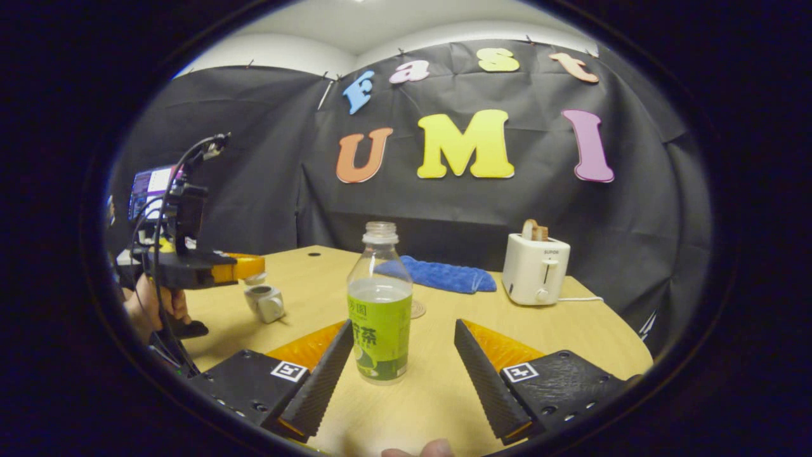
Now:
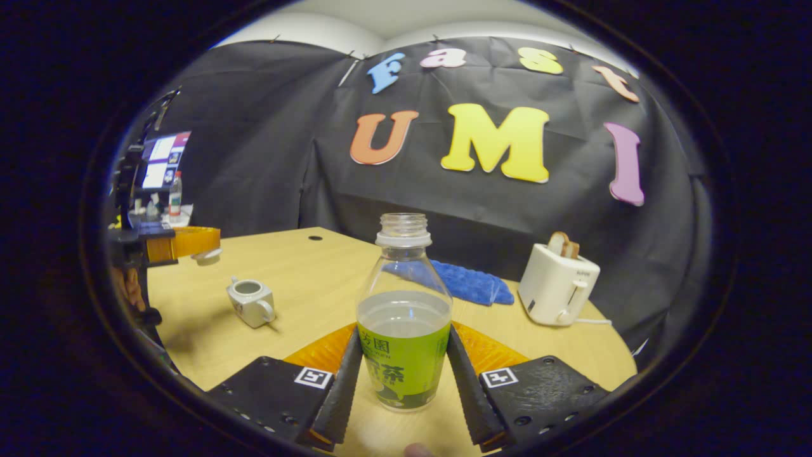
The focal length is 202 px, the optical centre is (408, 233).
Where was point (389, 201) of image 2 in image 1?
[376, 214]
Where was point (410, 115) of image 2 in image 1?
[386, 132]
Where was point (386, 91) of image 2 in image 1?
[361, 110]
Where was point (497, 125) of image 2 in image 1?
[462, 131]
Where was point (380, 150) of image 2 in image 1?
[362, 168]
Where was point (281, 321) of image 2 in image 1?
[290, 317]
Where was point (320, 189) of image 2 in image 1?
[313, 210]
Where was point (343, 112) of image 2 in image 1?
[325, 134]
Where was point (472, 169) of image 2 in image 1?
[445, 175]
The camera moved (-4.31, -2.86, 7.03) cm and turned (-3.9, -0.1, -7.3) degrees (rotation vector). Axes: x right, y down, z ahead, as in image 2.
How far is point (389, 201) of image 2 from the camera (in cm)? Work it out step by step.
In image 1: (376, 214)
Lens distortion: small
Corrected for the turn = (376, 214) rotated by (3.9, 0.1, 7.3) degrees = (380, 196)
Parallax in x = 380 - 389 = -9 px, too small to triangulate
Depth by eye ≈ 74.5 cm
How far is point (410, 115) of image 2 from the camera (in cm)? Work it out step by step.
In image 1: (386, 132)
Lens distortion: too large to triangulate
Depth by eye ≈ 71.1 cm
